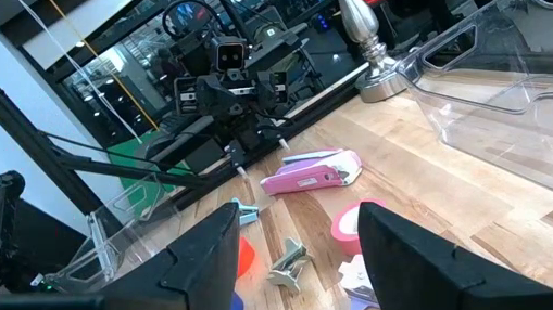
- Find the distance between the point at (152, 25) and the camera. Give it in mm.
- Approx. 3967 mm
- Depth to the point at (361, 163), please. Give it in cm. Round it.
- Approx. 51 cm
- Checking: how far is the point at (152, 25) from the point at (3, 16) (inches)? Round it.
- Approx. 55 in
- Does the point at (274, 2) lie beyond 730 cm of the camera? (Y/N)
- N
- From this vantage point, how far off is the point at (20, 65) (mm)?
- Approx. 3299 mm
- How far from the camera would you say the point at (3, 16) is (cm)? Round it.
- Approx. 328 cm
